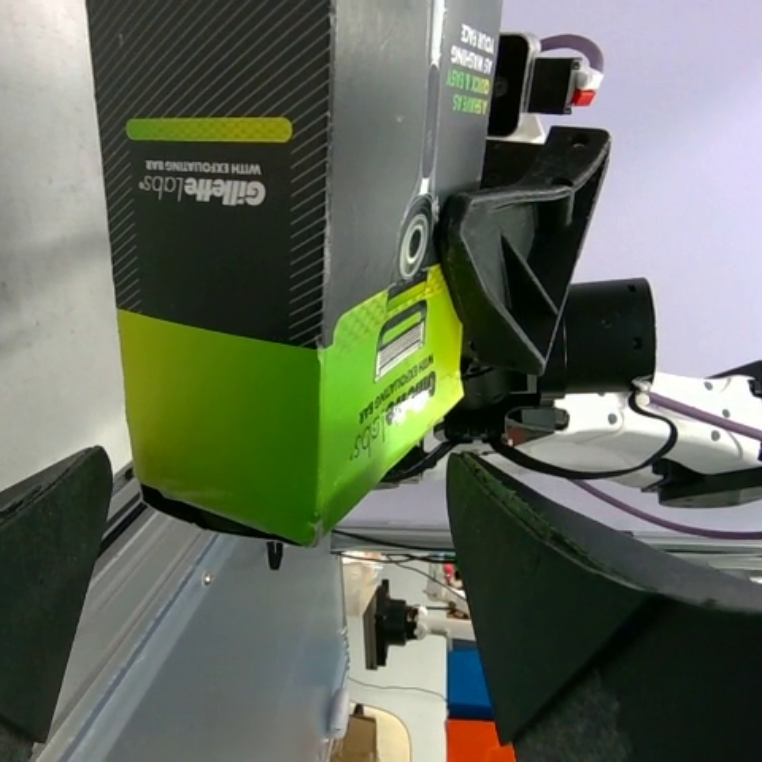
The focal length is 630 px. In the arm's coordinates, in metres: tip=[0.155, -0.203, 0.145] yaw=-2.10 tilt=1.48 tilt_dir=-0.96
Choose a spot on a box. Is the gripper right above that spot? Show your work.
Box: at (284, 138)
Where the gripper would land: (280, 459)
Gap right in the picture ≈ -0.058 m
Gap up in the picture ≈ 0.046 m
Picture right, in the arm's axes = (cos(yaw), sin(yaw)) = (cos(-2.10), sin(-2.10)) = (-0.505, -0.863)
Picture up, in the arm's axes = (-sin(yaw), cos(yaw)) = (0.863, -0.505)
Move = gap right · picture right + gap up · picture up = -0.058 · (-0.505, -0.863) + 0.046 · (0.863, -0.505) = (0.069, 0.027) m
Goal = tip + move = (0.155, -0.203) + (0.069, 0.027) = (0.224, -0.176) m
Distance to move = √(0.069² + 0.027²) = 0.074 m
Lined up (within 0.02 m)? 0.074 ≥ 0.02, so no
